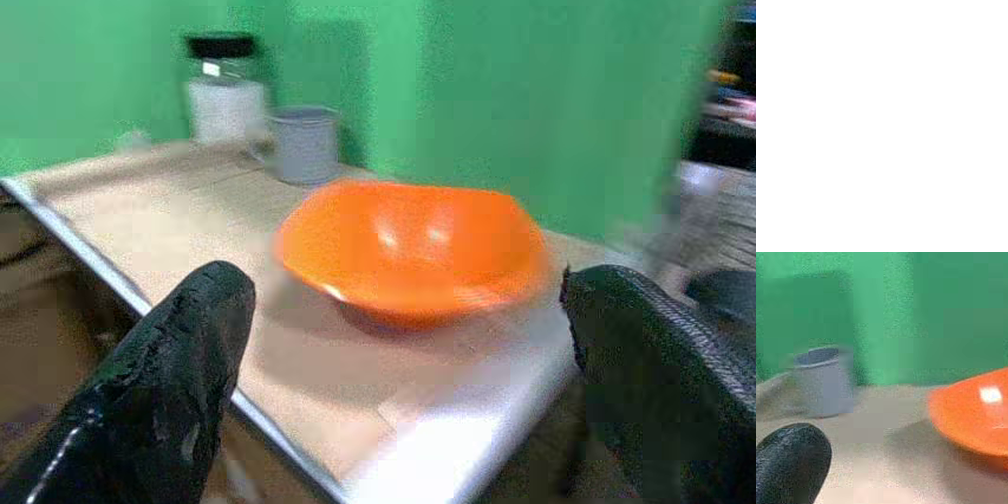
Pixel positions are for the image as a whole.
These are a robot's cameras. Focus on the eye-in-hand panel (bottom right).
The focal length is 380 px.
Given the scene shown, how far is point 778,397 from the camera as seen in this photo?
60.1 centimetres

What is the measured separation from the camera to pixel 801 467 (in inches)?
3.34

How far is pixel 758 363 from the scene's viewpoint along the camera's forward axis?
641 millimetres

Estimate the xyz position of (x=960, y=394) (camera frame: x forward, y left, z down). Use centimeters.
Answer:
(43.1, -9.0, 1.9)

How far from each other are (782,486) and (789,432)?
0.019 m

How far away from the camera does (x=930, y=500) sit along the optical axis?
341 millimetres

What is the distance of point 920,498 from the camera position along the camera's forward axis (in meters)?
0.346

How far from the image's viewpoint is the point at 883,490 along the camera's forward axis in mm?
365

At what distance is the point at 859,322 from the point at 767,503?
51.5cm

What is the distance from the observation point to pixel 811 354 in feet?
1.863

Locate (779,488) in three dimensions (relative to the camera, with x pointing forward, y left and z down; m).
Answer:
(0.073, 0.019, 0.021)

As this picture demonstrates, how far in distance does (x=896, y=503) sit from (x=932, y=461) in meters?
0.071

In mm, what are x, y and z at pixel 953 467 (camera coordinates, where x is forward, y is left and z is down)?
(381, -73, 91)

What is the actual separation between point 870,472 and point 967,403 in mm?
134

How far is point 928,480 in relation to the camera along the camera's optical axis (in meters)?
0.368

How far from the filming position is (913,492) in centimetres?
35.6
